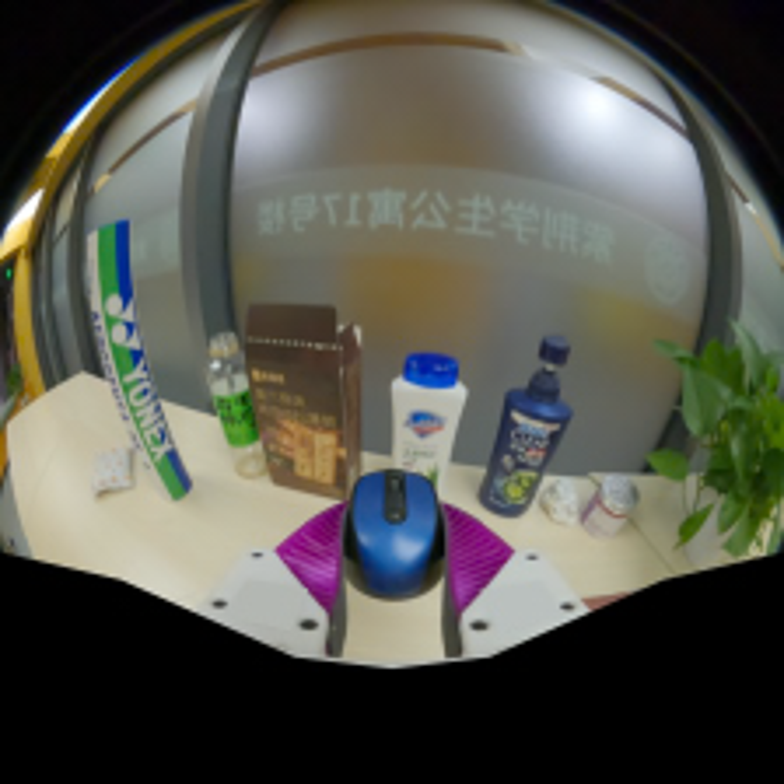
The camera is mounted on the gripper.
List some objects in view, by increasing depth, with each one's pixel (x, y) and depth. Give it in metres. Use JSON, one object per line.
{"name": "dark blue pump bottle", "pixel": [533, 425], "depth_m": 0.298}
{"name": "small white can", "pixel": [607, 512], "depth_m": 0.301}
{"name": "brown cardboard box", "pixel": [302, 369], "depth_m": 0.301}
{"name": "white bottle with blue cap", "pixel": [428, 400], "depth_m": 0.306}
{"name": "clear plastic bottle", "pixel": [225, 369], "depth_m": 0.337}
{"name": "small white packet", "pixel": [558, 498], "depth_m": 0.359}

